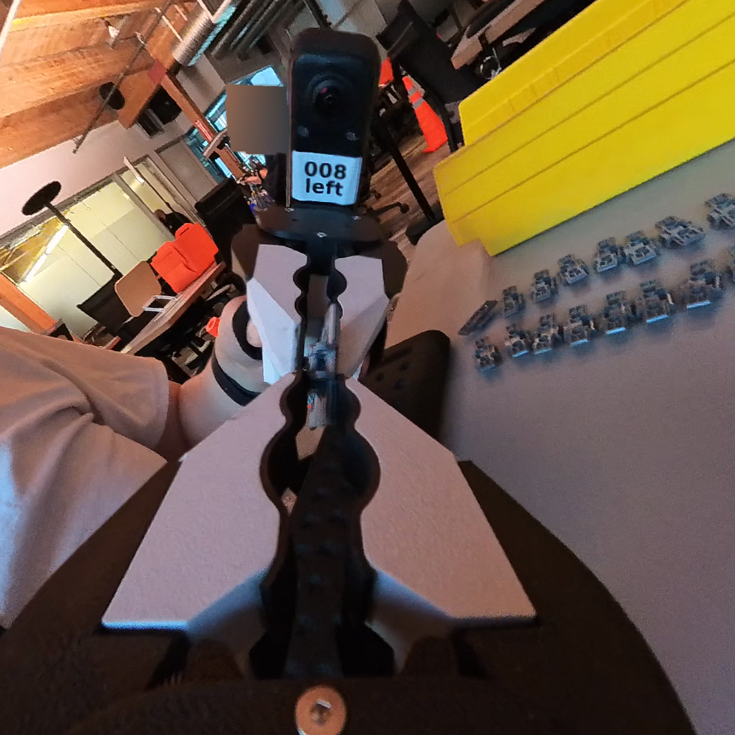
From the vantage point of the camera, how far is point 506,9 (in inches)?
54.59

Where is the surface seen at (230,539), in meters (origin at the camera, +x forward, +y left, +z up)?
(0.072, 0.025, -0.031)

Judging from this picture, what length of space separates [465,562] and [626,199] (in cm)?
38.8

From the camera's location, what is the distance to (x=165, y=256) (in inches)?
115.61

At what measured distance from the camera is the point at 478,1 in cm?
557.8

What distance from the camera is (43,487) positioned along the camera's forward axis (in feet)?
0.806

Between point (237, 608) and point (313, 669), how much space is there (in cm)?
15.4

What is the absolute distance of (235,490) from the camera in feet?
0.270

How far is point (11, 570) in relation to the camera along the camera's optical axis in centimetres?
21.5

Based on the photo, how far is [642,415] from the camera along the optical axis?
0.217 metres

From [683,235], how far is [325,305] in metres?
0.219

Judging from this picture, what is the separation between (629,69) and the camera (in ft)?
1.086

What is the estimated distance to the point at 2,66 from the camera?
4197 mm

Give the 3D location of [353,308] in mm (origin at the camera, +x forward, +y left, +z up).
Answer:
(187, 9, 23)

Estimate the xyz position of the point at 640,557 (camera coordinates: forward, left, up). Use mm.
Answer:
(168, -101, -74)

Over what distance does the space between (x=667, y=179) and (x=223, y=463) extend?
0.402 m
